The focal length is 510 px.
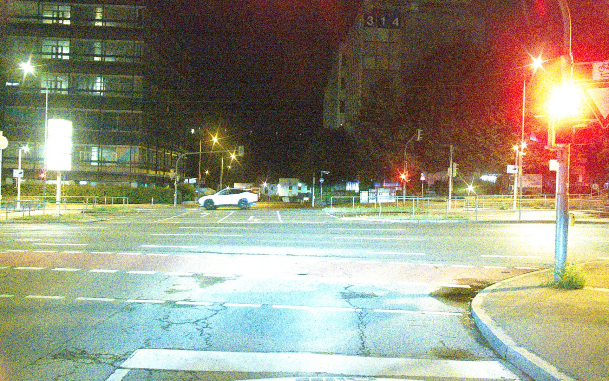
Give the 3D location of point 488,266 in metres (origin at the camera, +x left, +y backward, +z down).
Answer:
(-3.98, -11.35, 1.68)

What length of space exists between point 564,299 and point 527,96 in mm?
46480

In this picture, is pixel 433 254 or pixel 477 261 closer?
pixel 477 261

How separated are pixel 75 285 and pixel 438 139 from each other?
158 ft

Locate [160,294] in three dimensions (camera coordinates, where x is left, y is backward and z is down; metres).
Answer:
(2.20, -7.59, 1.51)

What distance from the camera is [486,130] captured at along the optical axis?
5049 cm

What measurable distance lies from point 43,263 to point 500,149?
47.0 m

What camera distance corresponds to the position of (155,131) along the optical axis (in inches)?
2423

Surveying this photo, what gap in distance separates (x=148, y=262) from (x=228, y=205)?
29574mm

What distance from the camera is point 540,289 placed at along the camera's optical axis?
331 inches

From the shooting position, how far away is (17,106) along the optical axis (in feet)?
193

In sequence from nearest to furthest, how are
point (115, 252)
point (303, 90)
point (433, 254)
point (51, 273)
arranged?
point (51, 273) → point (115, 252) → point (433, 254) → point (303, 90)

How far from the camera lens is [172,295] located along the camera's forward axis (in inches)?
295

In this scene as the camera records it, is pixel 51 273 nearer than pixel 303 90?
Yes

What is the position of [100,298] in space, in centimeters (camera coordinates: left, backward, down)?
(291, -712, 147)

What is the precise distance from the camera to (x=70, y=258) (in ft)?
36.1

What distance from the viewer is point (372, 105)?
2091 inches

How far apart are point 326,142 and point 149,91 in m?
21.4

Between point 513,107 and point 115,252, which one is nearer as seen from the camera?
point 115,252

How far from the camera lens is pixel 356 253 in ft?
42.9

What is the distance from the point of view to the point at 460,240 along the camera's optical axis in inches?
650

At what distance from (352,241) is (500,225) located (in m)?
8.74

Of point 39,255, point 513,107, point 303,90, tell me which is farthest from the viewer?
point 513,107
